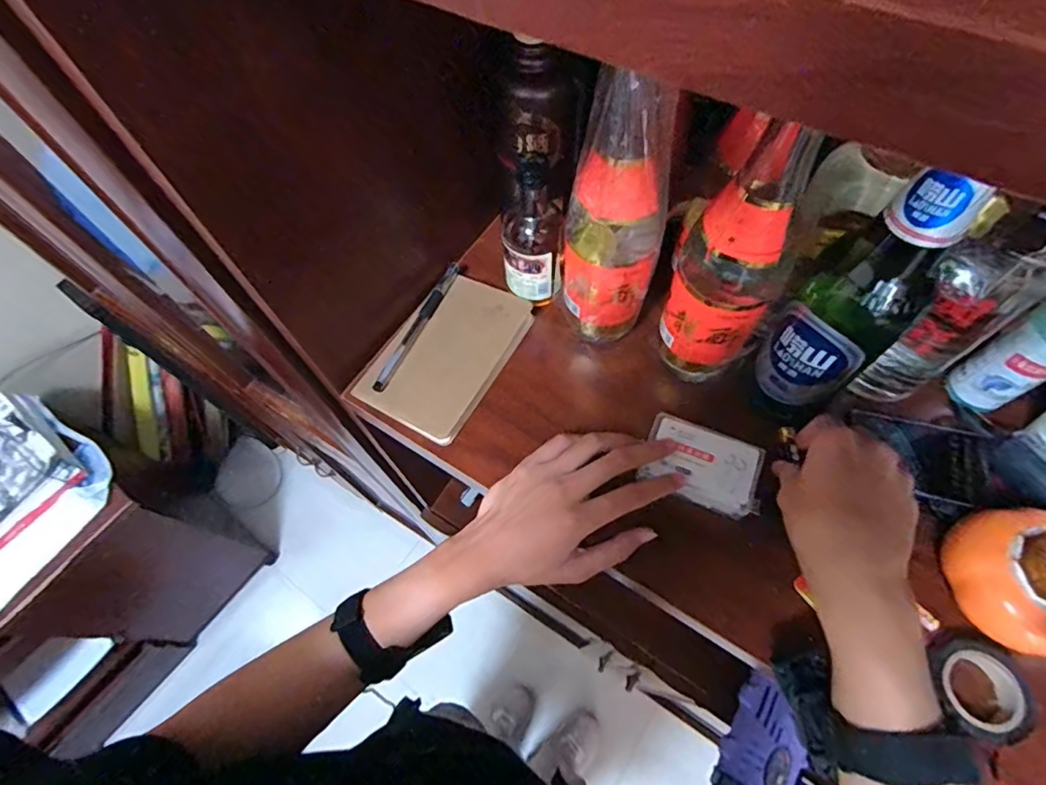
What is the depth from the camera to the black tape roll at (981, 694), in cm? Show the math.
Opposite edges: (958, 627), (1006, 746)
Real span across the line of sight ≈ 8.2 cm
Span in the image = √((1006 - 958)² + (746 - 627)²) = 128 px
Focal length ≈ 520 px
Distance = focal length × real span / span in the image = 520 × 8.2 / 128 = 33.3 cm
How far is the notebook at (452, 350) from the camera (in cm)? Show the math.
Opposite edges: (488, 284), (396, 421)
Real span across the line of sight ≈ 14.9 cm
Span in the image = √((488 - 396)² + (421 - 284)²) = 165 px
Distance = focal length × real span / span in the image = 520 × 14.9 / 165 = 47.0 cm
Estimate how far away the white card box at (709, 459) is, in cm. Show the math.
Opposite edges: (648, 437), (759, 478)
Real span across the line of sight ≈ 9.1 cm
Span in the image = √((759 - 648)² + (478 - 437)²) = 118 px
Distance = focal length × real span / span in the image = 520 × 9.1 / 118 = 40.1 cm
